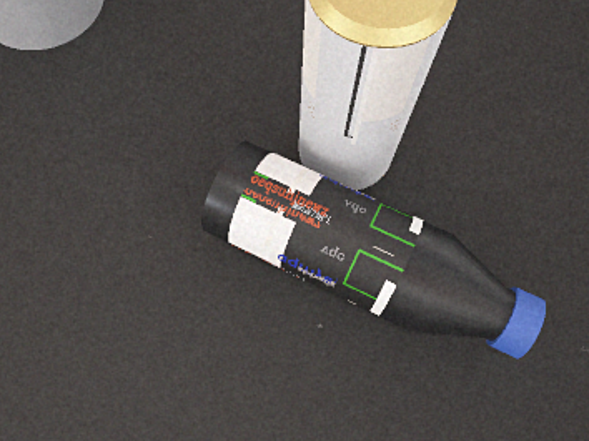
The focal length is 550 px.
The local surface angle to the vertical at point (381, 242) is 88°.
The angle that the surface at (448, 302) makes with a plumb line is 54°.
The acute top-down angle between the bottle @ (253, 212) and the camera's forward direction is 66°.
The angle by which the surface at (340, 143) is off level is 90°.
